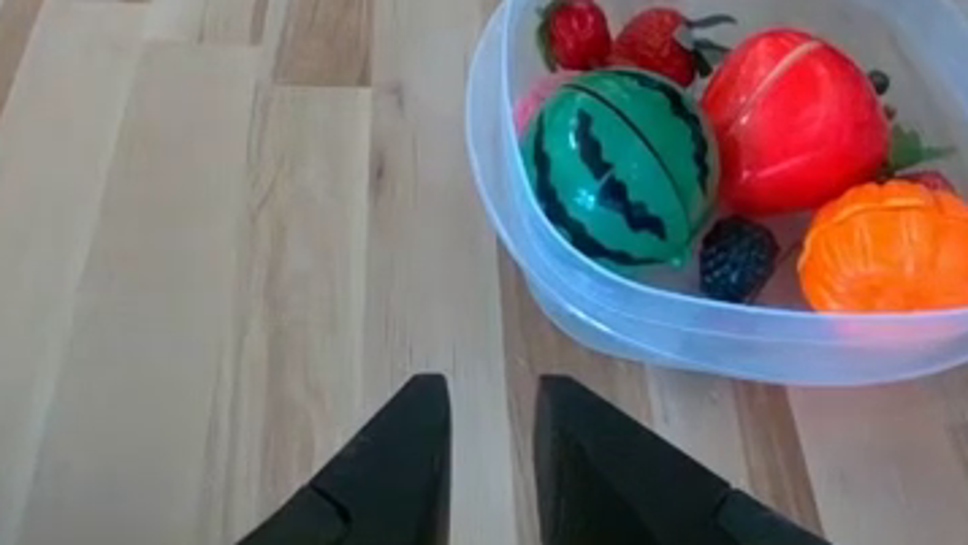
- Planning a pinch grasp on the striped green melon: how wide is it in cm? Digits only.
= 5.1
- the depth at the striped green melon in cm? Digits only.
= 23.5
